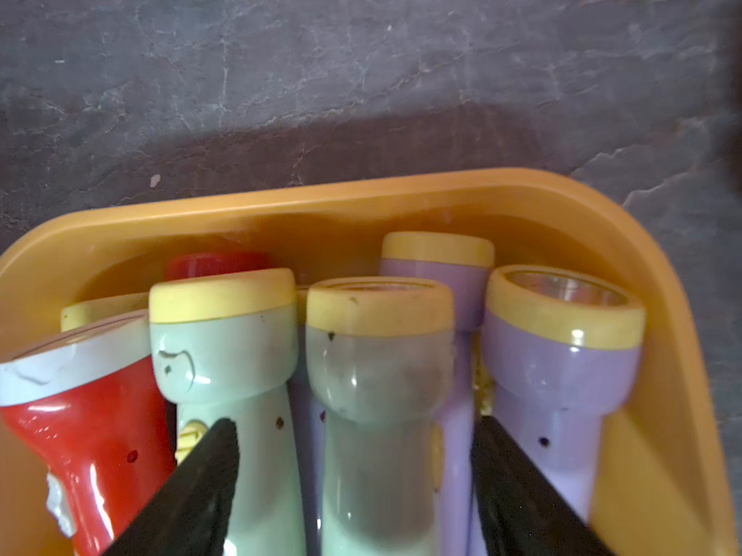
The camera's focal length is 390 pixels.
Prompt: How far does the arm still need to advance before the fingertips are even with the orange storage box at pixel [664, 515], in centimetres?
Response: 0.6 cm

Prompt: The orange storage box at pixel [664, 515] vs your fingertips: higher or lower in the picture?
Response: Lower

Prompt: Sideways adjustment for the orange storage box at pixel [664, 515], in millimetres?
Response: Right: 94 mm

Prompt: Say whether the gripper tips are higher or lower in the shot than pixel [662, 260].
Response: Lower

